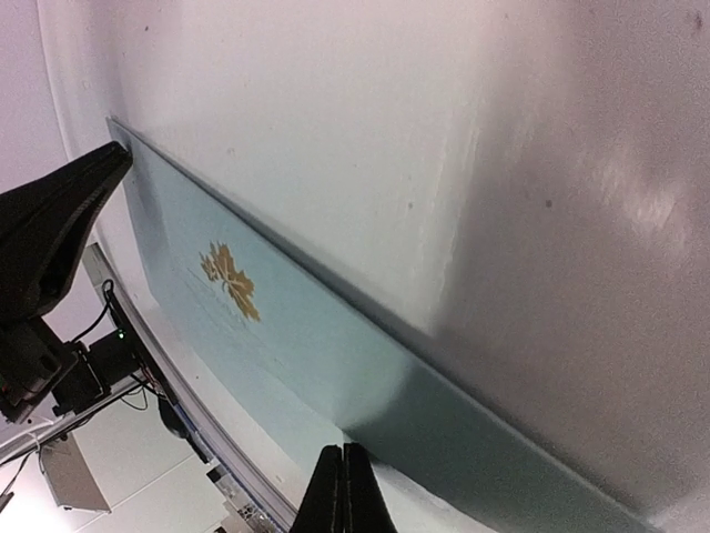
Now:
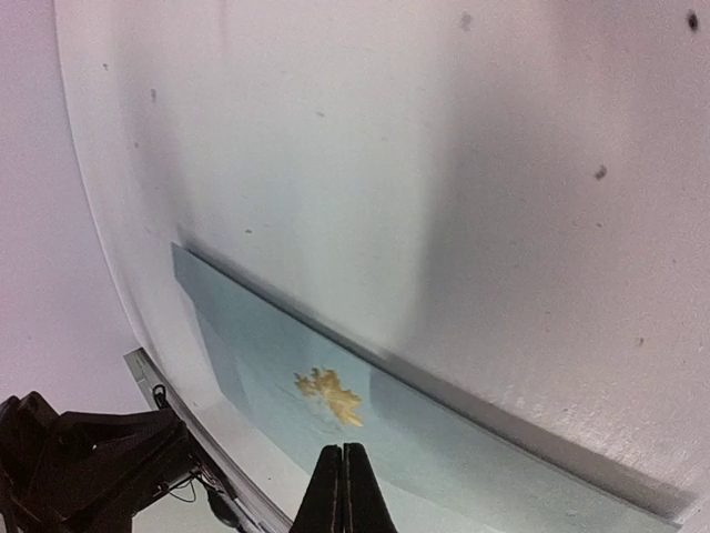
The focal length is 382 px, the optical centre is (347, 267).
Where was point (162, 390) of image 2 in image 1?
[110, 285]
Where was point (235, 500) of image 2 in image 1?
[176, 406]
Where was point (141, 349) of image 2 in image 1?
[96, 243]
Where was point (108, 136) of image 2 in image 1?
out of view
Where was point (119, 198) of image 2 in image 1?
[67, 64]
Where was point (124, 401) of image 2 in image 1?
[77, 299]
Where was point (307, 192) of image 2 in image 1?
out of view
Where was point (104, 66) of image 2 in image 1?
out of view
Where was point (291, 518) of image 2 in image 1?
[223, 427]
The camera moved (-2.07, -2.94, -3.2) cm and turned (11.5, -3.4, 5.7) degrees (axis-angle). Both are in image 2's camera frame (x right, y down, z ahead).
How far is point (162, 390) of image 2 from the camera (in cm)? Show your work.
Match in image 1: (110, 285)
Lens distortion: too large to triangulate
Estimated depth ≈ 50.6 cm
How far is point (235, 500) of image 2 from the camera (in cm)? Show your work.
Match in image 1: (176, 406)
Lens distortion: too large to triangulate
Estimated depth ≈ 45.9 cm
